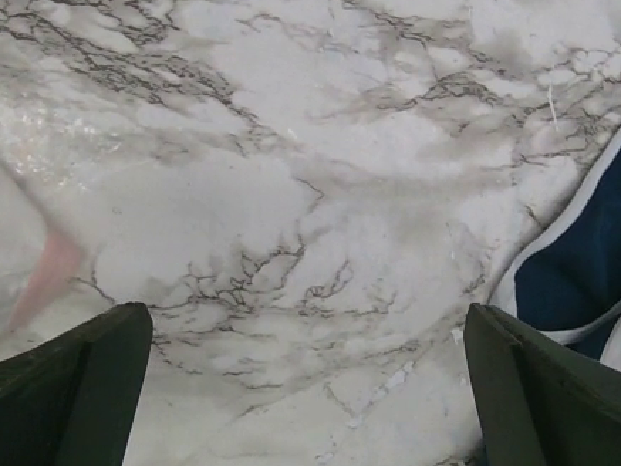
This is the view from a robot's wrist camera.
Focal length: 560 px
From the camera, how far is the navy cloth seen at x=611, y=240, in millimetres? Answer in JSON. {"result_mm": 320}
What's the sideways correction so the jaws line up with the navy cloth seen at x=611, y=240, in millimetres? Answer in JSON. Use signs: + is left. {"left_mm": -169}
